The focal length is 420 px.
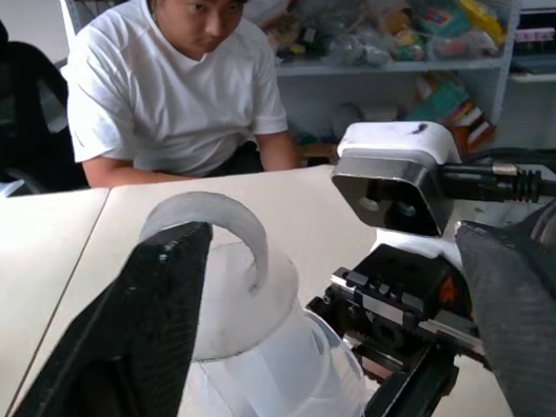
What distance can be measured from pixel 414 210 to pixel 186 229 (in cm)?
10.1

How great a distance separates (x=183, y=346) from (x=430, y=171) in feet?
0.354

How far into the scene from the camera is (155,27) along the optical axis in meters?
0.820

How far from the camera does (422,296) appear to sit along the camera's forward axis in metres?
0.155

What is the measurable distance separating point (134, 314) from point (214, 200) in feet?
0.155

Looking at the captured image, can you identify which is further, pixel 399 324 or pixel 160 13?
pixel 160 13

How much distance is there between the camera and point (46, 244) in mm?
489

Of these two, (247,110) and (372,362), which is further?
(247,110)

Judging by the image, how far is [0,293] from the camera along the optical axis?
0.417 metres

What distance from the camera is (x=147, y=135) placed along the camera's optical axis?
89.8cm

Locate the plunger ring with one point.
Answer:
[220, 221]

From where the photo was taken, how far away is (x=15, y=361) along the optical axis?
13.50 inches

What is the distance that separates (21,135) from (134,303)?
1.228 m

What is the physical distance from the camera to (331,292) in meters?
0.188

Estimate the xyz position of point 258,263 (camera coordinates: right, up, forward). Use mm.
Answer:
(-5, -16, 116)

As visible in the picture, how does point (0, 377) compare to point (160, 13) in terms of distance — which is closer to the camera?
point (0, 377)

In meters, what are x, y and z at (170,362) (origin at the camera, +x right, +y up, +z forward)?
(-0.019, -0.028, 0.074)

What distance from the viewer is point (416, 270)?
168 mm
